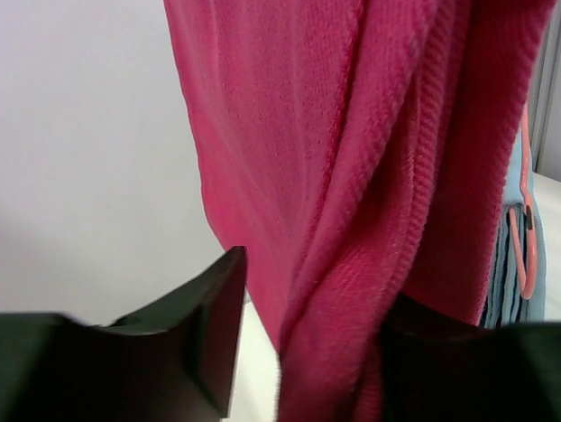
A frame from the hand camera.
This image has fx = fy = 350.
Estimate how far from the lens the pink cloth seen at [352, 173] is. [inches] 3.3 in
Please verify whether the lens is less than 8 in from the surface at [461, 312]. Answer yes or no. yes
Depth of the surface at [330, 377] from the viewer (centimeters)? 9.2 cm
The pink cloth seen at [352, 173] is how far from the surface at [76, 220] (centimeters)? 52.2 cm
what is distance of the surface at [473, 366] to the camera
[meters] 0.039 m
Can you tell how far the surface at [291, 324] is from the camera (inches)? 4.0 in
